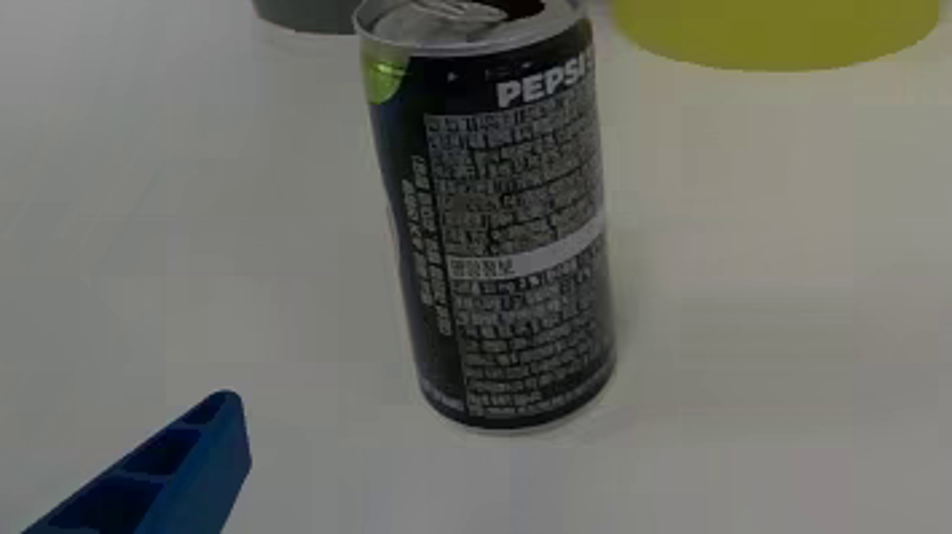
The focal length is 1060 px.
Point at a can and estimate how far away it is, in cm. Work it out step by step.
Pixel: (492, 194)
Edge pixels: (391, 214), (601, 181)
Span in the image = sqrt((601 - 391)^2 + (214 - 181)^2) = 213 px
Physical span ≈ 4.8 cm
Distance = focal length * physical span / span in the image = 1060 * 4.8 / 213 = 23.9 cm
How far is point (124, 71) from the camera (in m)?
0.487
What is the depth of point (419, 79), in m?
0.216
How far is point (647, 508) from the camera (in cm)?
23.5
